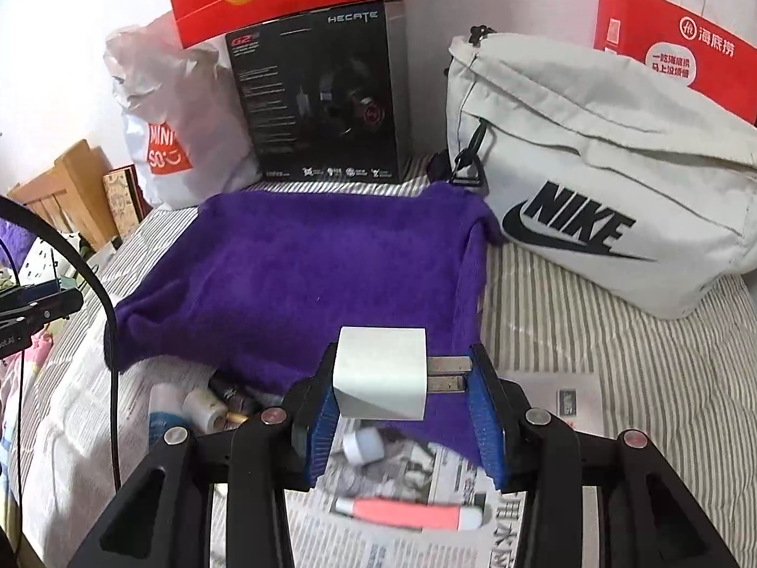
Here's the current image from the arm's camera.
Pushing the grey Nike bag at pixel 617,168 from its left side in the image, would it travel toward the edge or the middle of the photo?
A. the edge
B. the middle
A. the edge
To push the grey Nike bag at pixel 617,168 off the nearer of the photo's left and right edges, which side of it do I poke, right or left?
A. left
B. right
A. left
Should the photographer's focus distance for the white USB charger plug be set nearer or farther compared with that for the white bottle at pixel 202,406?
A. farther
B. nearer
B. nearer
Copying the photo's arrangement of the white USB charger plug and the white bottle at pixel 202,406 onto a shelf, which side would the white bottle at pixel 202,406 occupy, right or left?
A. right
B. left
B. left
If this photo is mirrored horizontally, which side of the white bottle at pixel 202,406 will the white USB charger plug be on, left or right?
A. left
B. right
A. left
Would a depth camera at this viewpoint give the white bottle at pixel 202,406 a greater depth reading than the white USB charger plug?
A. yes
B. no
A. yes
